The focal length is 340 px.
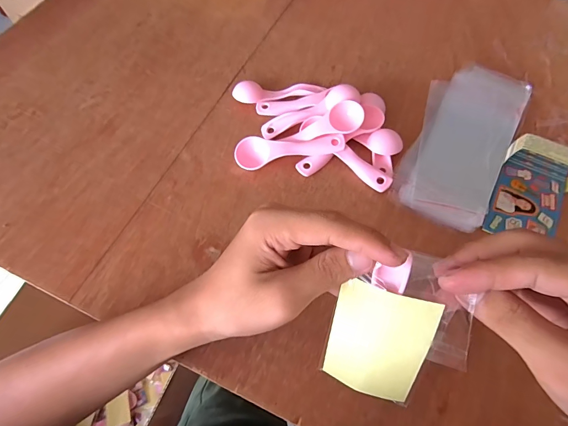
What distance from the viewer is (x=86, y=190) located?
368mm

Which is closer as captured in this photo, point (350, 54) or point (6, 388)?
point (6, 388)

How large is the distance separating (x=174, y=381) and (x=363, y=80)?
0.638 metres

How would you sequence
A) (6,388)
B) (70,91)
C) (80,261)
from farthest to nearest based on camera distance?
(70,91), (80,261), (6,388)

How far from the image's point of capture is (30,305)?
752mm

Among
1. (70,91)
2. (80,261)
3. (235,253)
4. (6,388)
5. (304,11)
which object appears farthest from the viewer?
(304,11)

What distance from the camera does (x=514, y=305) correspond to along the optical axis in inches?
6.85

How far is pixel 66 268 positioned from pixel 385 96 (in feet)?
1.304

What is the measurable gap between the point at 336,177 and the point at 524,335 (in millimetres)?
231

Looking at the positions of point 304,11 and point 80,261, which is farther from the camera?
point 304,11

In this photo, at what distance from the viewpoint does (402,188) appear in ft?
1.166

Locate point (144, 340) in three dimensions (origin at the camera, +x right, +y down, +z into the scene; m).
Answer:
(-0.090, 0.083, 0.222)

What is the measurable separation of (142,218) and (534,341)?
0.324m

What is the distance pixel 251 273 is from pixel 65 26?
0.534m

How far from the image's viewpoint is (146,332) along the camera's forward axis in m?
0.221

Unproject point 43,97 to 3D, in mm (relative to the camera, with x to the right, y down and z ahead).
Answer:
(-300, -144, 429)

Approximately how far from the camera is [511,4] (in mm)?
528

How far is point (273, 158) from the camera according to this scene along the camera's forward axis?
36.8 centimetres

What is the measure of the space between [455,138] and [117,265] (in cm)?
37.7

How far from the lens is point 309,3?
0.522 metres

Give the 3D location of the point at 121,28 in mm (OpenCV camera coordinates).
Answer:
(-236, -269, 501)

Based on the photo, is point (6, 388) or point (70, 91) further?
point (70, 91)

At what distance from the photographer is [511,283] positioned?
170 millimetres
